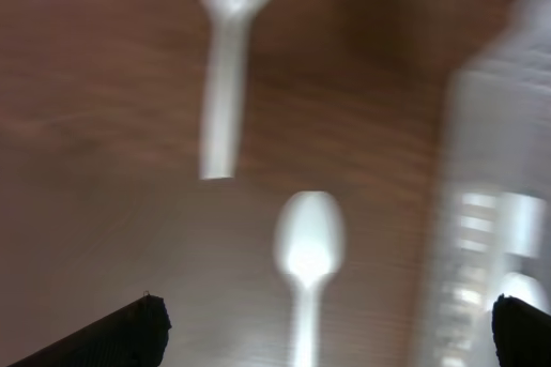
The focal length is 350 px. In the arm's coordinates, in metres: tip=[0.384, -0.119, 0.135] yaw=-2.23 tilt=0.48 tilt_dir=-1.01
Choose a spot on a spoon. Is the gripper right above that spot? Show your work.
Spoon: pixel (308, 245)
Going straight down, the gripper lands at: (287, 241)
Offset right in the image ≈ 0.015 m
Offset up in the image ≈ -0.003 m
Image right, in the arm's axes = (cos(yaw), sin(yaw)) = (cos(-2.23), sin(-2.23)) = (-0.612, -0.790)
Image up, in the arm's axes = (-sin(yaw), cos(yaw)) = (0.790, -0.612)
Move = offset right * image right + offset up * image up = 0.015 * (-0.612, -0.790) + (-0.003) * (0.790, -0.612) = (-0.012, -0.010) m
Goal = tip + move = (0.384, -0.119) + (-0.012, -0.010) = (0.372, -0.129) m
Length of the move = sqrt((-0.012)^2 + (-0.010)^2) = 0.016 m
Lined up (within 0.02 m)? 0.016 < 0.02, so yes
